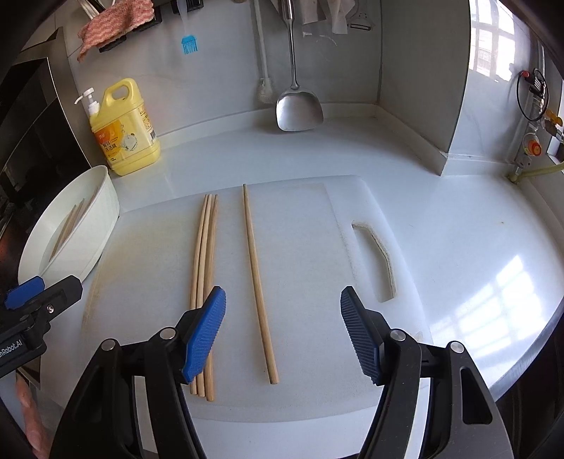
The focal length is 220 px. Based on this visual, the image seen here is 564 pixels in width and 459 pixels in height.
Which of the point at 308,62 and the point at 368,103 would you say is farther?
the point at 368,103

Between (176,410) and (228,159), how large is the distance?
1.267 ft

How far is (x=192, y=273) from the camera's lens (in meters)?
0.207

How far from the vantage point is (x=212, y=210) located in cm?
26.5

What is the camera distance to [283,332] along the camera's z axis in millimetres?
170

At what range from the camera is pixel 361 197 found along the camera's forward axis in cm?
26.2

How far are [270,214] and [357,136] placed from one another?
0.283 meters

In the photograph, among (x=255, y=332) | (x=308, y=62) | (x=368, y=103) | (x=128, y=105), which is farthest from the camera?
(x=368, y=103)

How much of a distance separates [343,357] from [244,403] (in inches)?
3.45

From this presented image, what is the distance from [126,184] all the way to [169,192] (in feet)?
0.568

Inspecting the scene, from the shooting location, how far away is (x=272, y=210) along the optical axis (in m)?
0.257

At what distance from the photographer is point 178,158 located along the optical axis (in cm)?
40.7

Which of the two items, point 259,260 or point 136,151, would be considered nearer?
point 259,260

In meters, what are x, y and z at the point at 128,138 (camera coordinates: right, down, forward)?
(-0.334, -0.220, 0.342)

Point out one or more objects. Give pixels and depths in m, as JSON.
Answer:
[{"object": "single chopstick", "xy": [259, 282], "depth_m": 0.199}, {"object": "pale counter", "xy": [458, 247], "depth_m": 0.211}]

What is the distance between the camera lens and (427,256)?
0.210m

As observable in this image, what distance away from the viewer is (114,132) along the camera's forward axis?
31.6cm

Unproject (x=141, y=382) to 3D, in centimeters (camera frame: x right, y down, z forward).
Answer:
(-13.5, 13.5, 14.0)
